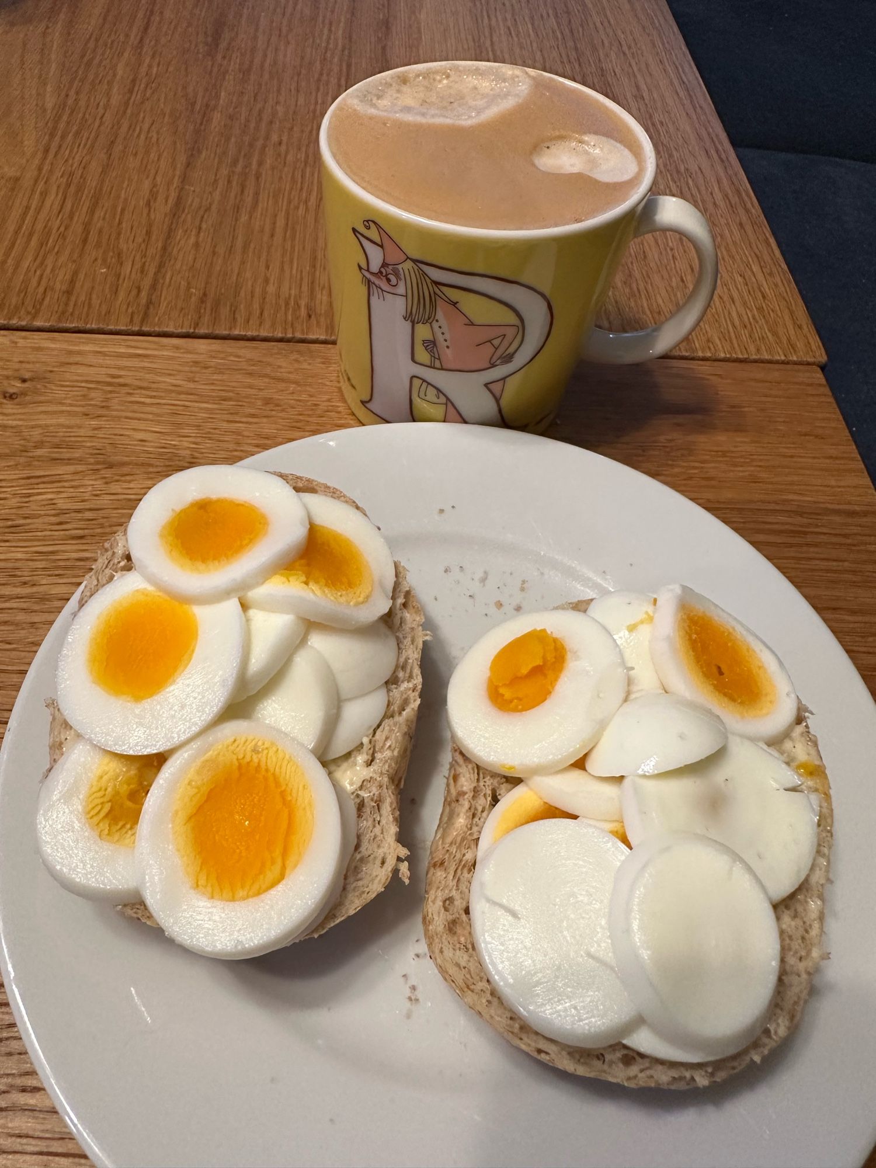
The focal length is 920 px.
The breadth of the white egg white round slice seen at <239, 842> is about 1.7 inches.
A gripper closing on the yellow coffee mug needs an opening of about 3.8 inches.
The depth of the mug rim seen at <487, 230> is 8.6 inches.
The yellow coffee mug lies at roughly 9.1 inches from the camera.
Measured across, the halved bread roll with egg seen at <678, 816> comes to 3.4 inches.
The white egg white round slice seen at <239, 842> is at a depth of 7.5 inches.
The depth at the coffee with milk is 9.4 inches.
From one end to the other, the mug rim seen at <487, 230> is roughly 3.2 inches.
